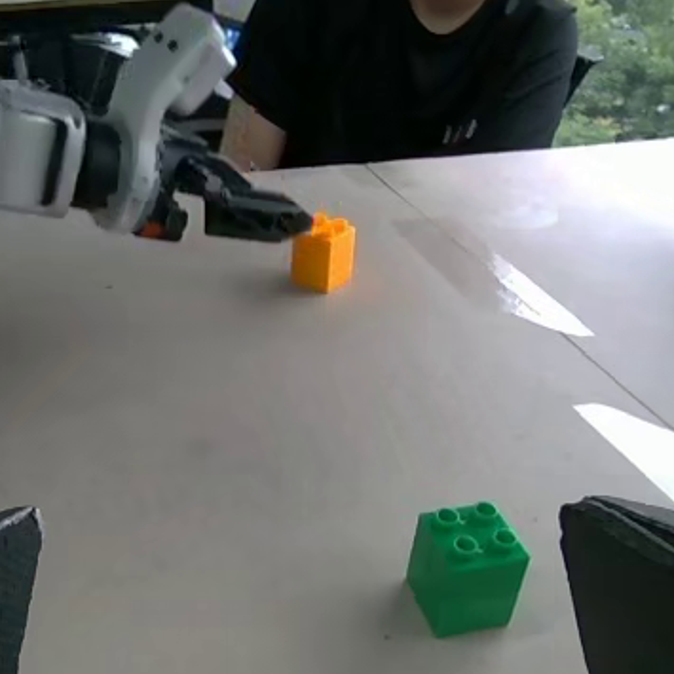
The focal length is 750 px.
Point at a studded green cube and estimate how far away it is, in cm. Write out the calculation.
Position in the image: (468, 566)
Endpoints: (457, 510), (479, 629)
Size in pixels = sqrt((479 - 457)^2 + (629 - 510)^2) = 121 px
Physical size ≈ 4.6 cm
Distance = focal length * physical size / size in pixels = 750 * 4.6 / 121 = 28.5 cm
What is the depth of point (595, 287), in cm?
51.2
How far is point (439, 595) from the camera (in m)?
0.271
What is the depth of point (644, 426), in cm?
38.6
